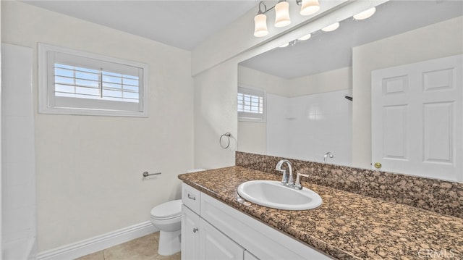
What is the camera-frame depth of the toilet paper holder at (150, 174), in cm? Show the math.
Edges: (142, 174), (161, 174)
Real size across the view ≈ 22.1 cm
Size in pixels = 161 - 142 = 19 px
Focal length ≈ 190 px
Distance = focal length * real size / size in pixels = 190 * 22.1 / 19 = 221.0 cm
